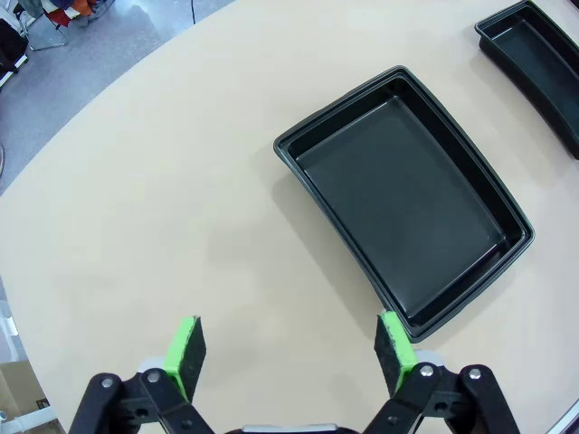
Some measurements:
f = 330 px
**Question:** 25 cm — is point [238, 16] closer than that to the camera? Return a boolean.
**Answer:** false

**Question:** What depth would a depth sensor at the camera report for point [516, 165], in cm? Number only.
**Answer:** 25.4

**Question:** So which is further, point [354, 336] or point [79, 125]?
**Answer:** point [79, 125]

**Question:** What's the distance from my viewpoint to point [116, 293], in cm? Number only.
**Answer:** 27.8

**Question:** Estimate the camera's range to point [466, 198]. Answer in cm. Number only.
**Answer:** 25.5

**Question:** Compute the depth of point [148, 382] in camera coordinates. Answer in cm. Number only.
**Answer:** 9.4

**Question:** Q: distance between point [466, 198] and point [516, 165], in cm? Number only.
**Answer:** 6.9

